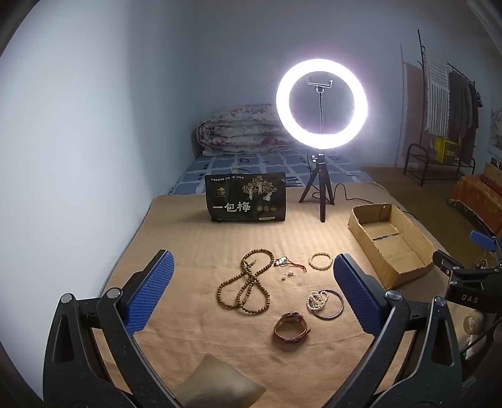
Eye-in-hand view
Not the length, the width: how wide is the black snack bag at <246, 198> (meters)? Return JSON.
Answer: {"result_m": 0.144}
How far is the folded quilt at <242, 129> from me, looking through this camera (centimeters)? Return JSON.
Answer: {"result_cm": 123.7}
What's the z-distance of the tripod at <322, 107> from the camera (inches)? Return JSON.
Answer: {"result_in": 18.5}
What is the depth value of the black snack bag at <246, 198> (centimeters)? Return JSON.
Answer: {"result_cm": 57.1}
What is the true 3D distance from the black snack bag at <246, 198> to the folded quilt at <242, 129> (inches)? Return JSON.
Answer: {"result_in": 32.0}
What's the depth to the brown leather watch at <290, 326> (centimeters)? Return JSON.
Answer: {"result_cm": 28.8}
